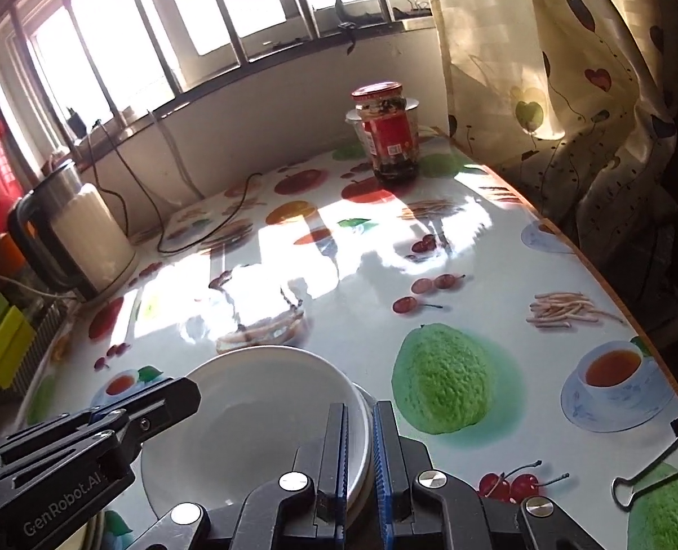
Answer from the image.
Estimate the distance from the camera to pixel (220, 335). No need to be exact.

Measured from the camera, pixel (220, 335) is 33 cm away.

Depth of pixel (164, 437) from the viewer? No need to be exact.

Looking through the camera, pixel (164, 437) is about 14 cm away.

Identify whichever of pixel (548, 339) and pixel (503, 165) lies farther from the camera.

In this photo, of pixel (548, 339) and pixel (503, 165), the more distant one is pixel (503, 165).

